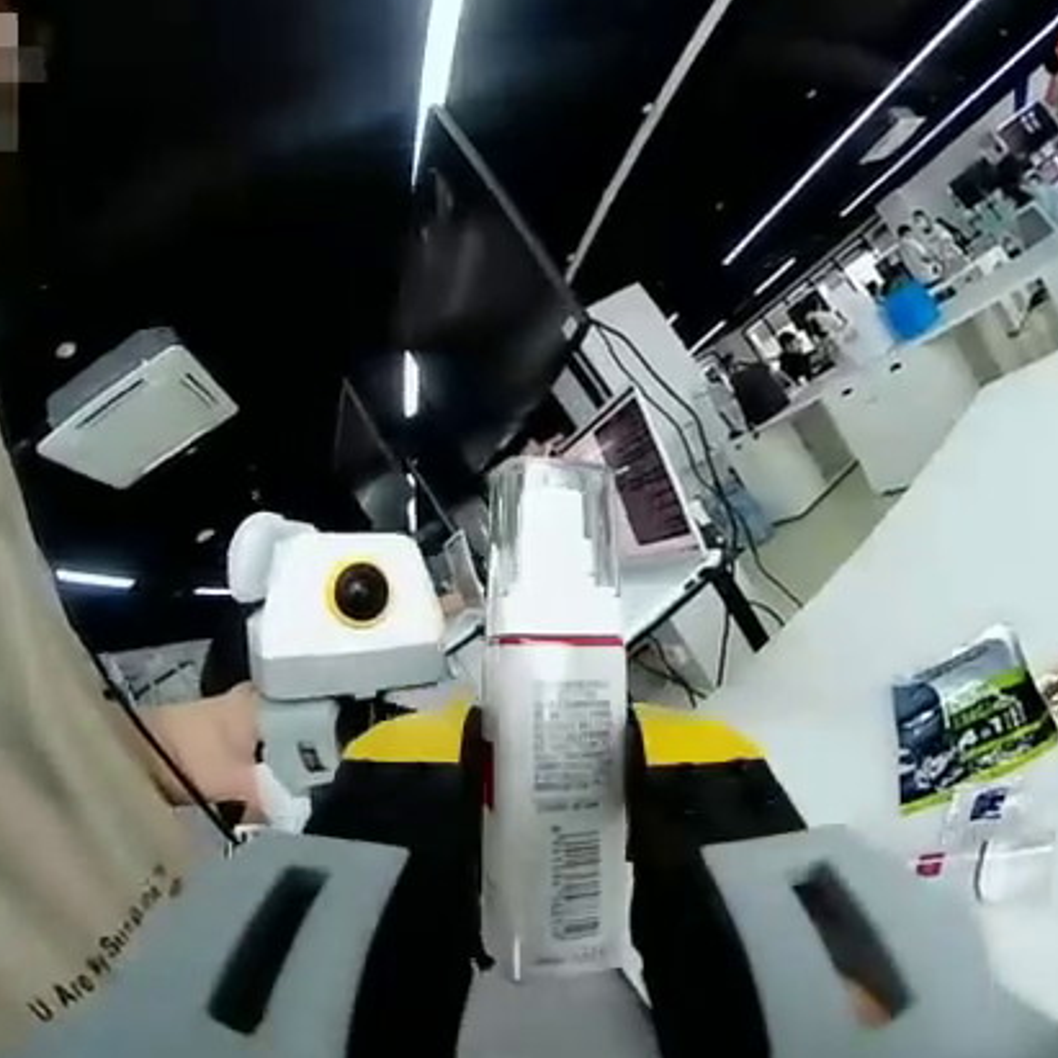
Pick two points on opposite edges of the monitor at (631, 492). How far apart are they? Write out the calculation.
Physical size: about 22.4 cm
Opposite edges: (594, 417), (663, 555)
Apparent size = sqrt((663 - 594)^2 + (555 - 417)^2) = 154 px
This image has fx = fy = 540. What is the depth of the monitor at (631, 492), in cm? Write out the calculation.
Distance from the camera = focal length * physical size / apparent size = 540 * 22.4 / 154 = 78.5 cm
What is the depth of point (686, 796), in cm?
7.6
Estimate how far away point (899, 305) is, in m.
2.322
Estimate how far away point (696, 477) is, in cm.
427.9
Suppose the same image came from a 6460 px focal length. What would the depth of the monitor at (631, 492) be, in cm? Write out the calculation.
Distance from the camera = focal length * physical size / apparent size = 6460 * 22.4 / 154 = 939.6 cm
